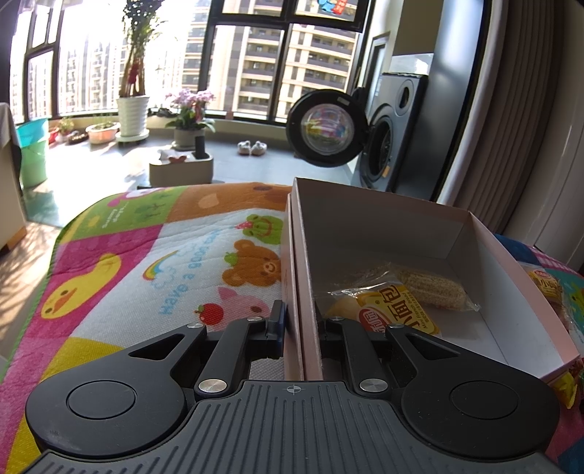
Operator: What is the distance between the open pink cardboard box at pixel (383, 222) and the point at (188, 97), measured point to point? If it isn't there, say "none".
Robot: around 211.5 centimeters
